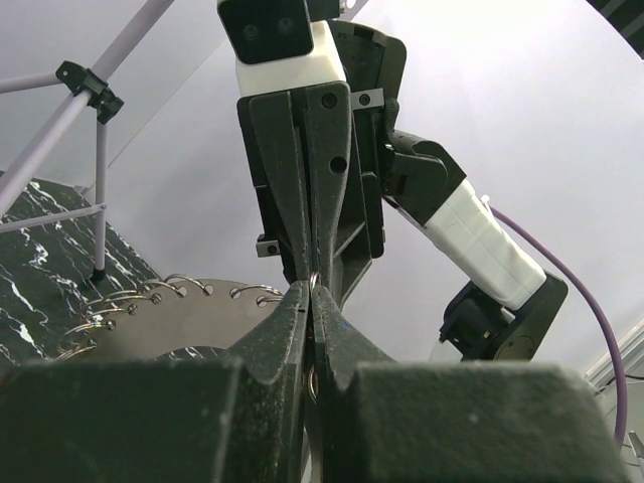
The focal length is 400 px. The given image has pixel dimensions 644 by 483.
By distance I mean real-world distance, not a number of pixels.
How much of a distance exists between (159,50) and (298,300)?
83.3cm

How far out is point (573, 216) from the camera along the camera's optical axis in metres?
0.755

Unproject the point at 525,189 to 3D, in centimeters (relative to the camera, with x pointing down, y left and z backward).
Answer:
(-10.8, -41.4, -76.7)

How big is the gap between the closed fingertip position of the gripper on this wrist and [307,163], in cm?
7.5

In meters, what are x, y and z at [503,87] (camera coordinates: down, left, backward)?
(-0.313, -0.375, -0.776)

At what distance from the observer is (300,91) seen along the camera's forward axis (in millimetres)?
196

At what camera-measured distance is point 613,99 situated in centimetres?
74.9

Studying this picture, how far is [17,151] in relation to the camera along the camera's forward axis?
2.289 feet

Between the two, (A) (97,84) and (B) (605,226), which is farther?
(B) (605,226)

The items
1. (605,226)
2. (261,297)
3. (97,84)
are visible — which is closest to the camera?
(261,297)

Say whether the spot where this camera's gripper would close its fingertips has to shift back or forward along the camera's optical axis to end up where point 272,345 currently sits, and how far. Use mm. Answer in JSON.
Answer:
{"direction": "back", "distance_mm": 63}

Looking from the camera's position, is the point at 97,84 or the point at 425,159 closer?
the point at 425,159

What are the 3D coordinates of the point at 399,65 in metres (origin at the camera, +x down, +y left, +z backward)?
(-0.132, -0.063, -0.289)

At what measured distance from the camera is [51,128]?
0.397 meters

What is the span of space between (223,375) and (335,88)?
182 mm

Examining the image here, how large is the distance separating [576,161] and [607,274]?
224 mm

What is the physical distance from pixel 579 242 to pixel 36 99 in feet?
3.329

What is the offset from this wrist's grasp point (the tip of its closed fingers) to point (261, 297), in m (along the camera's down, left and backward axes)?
(0.002, 0.019, -0.004)

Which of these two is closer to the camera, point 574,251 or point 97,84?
point 97,84

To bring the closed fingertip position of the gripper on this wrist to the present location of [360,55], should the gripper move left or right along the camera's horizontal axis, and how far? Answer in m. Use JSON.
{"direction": "right", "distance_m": 0.033}

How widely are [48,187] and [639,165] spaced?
114.7 cm

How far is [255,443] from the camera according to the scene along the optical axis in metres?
0.041

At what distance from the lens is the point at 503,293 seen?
415mm

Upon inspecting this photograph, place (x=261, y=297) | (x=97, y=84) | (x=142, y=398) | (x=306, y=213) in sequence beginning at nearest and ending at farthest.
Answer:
(x=142, y=398), (x=261, y=297), (x=306, y=213), (x=97, y=84)

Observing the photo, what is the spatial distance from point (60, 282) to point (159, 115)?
18.68 inches

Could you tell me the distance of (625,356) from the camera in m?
0.724

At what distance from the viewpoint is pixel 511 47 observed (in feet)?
2.543
